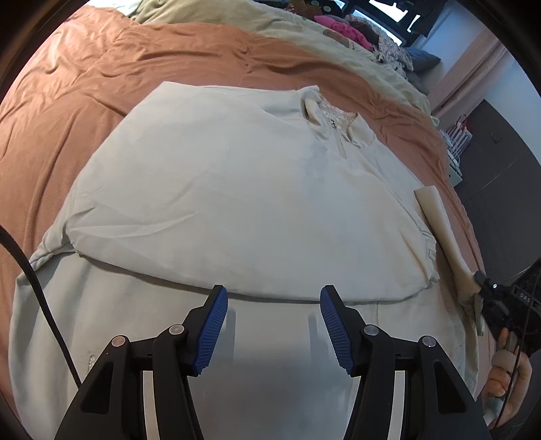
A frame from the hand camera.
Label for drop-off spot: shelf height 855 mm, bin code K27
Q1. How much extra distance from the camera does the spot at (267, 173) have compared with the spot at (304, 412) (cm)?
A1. 9.7

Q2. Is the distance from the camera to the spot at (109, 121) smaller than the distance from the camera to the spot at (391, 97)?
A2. yes

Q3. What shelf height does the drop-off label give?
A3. 855 mm

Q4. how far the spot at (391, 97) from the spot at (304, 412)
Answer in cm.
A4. 90.3

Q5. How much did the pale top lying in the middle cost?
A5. The photo can't tell me that.

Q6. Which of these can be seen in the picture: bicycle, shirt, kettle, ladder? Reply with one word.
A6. Shirt

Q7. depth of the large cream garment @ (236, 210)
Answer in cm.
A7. 18.0

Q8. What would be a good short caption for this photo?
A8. Robot gripper above laid-out clothing

